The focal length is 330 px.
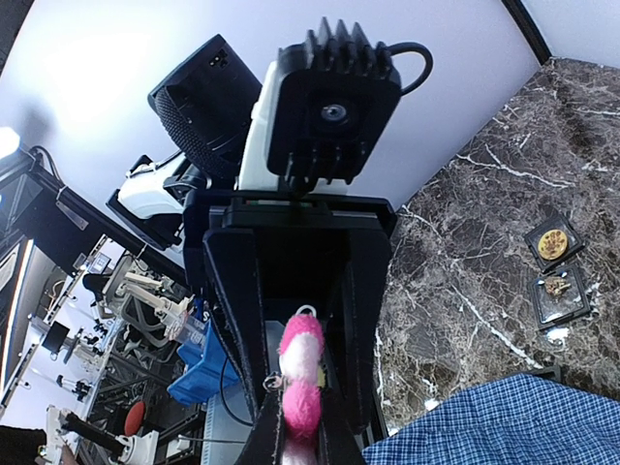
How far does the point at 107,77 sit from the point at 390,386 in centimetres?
75.8

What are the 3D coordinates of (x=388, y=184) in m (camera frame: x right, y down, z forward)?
(0.185, -0.102, 0.679)

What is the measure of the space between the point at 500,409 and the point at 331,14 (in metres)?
0.65

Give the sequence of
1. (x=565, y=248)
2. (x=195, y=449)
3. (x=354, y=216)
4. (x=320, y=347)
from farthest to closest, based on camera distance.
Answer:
(x=195, y=449)
(x=565, y=248)
(x=354, y=216)
(x=320, y=347)

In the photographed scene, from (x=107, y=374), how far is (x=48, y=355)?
0.70 m

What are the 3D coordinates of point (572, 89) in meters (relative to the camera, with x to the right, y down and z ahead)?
(0.511, -0.270, 0.439)

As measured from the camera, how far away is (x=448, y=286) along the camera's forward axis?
47.4 centimetres

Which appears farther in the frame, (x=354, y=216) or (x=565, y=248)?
(x=565, y=248)

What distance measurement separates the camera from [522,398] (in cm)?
25.0

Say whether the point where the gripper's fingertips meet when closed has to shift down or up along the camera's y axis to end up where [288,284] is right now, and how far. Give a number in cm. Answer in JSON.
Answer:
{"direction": "up", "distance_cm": 2.6}

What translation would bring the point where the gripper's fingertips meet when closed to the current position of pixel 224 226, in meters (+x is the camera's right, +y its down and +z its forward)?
(-0.033, -0.055, 0.046)

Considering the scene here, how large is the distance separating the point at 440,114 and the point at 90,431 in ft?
4.13

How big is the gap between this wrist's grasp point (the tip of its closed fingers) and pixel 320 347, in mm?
18

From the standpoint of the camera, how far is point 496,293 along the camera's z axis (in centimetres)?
39.7

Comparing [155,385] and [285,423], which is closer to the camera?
[285,423]

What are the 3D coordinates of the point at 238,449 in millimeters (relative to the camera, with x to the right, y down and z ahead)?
(-133, 461, 597)

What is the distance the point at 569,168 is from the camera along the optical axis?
15.22 inches

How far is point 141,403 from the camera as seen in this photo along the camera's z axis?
2.30 m

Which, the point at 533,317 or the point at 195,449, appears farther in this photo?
the point at 195,449

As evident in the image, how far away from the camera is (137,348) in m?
2.89

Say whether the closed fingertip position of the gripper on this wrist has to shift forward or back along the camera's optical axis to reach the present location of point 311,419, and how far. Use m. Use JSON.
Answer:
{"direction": "back", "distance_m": 0.019}

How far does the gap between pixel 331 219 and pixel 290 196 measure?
0.072 ft

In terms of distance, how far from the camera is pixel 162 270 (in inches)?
30.79

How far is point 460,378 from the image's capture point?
364mm

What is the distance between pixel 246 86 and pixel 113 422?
3851 millimetres

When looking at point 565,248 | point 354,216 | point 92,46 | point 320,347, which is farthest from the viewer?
point 92,46

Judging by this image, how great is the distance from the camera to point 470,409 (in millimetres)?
272
